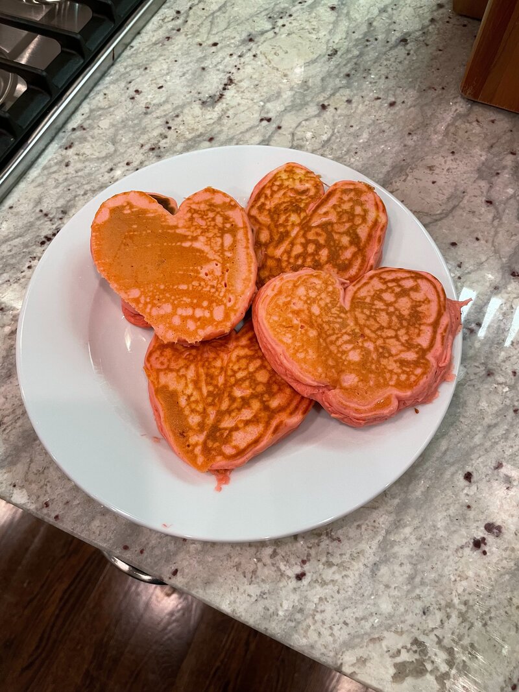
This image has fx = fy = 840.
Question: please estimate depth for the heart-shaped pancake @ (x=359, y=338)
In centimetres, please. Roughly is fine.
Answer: Roughly 51 centimetres.

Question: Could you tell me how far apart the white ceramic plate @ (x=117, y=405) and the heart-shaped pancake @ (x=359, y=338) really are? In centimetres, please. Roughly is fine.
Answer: Roughly 16 centimetres.

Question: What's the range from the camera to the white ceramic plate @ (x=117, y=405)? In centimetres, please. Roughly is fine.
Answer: Roughly 53 centimetres.

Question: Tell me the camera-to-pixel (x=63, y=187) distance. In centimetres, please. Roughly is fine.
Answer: Roughly 66 centimetres.

